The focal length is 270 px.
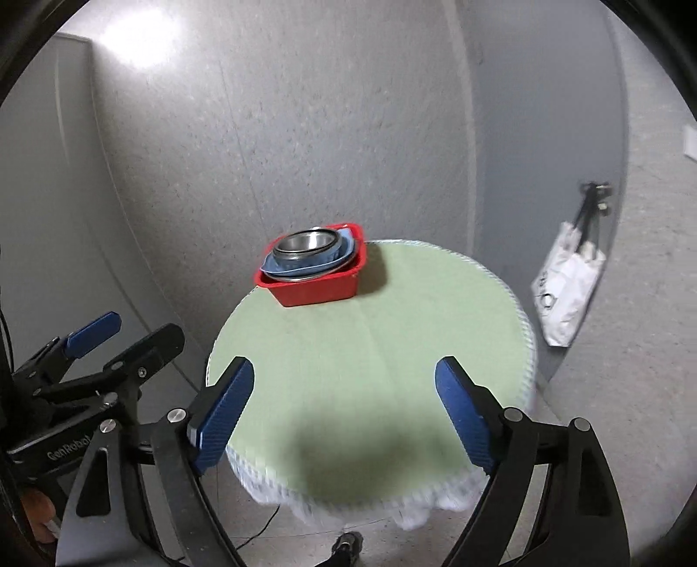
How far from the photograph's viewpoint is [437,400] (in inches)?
12.74

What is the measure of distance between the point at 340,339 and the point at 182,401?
1.291 m

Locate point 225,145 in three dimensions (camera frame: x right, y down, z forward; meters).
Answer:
(-0.539, -0.646, 1.019)

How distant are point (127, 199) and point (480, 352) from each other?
156.4 centimetres

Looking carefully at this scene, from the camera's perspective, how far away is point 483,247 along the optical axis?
152.7 cm

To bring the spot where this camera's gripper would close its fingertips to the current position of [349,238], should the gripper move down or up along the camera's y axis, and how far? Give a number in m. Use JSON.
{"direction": "up", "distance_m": 0.134}

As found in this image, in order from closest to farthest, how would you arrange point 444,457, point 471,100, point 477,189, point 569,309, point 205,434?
point 205,434
point 444,457
point 569,309
point 471,100
point 477,189

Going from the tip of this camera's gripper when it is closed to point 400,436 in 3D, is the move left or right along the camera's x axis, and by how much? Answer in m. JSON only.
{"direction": "right", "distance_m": 0.069}

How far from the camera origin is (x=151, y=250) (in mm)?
1173

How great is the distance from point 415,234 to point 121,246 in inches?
63.08

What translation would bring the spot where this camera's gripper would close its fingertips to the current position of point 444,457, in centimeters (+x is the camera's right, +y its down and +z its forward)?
(12.0, 16.8, 12.8)

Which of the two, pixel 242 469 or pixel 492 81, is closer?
pixel 242 469

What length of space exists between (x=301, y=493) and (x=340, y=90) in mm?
1367

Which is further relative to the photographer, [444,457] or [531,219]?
[531,219]

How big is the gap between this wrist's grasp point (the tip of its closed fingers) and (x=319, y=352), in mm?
314

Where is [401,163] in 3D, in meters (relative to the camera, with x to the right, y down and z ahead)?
(0.294, -0.628, 1.249)

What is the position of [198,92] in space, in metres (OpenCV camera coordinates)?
(-0.655, -0.878, 0.839)

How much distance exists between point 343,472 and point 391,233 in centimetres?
131.5

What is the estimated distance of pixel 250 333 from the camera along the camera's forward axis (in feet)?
1.634

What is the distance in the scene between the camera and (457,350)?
382 millimetres

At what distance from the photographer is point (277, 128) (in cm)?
103.5

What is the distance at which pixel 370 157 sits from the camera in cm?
120.3

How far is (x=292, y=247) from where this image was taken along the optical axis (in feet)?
1.814

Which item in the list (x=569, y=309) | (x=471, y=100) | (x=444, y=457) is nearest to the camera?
(x=444, y=457)

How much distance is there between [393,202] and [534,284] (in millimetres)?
825

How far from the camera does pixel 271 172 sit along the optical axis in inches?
44.87
